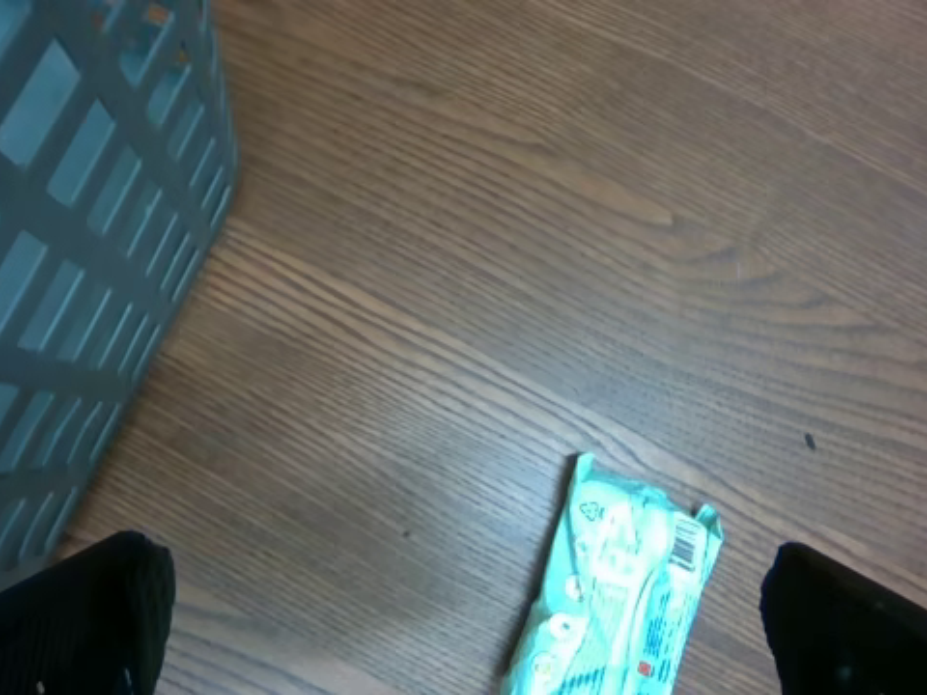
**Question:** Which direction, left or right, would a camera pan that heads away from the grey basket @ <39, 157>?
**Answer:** right

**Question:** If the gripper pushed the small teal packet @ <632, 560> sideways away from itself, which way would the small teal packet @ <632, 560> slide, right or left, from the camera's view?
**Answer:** right

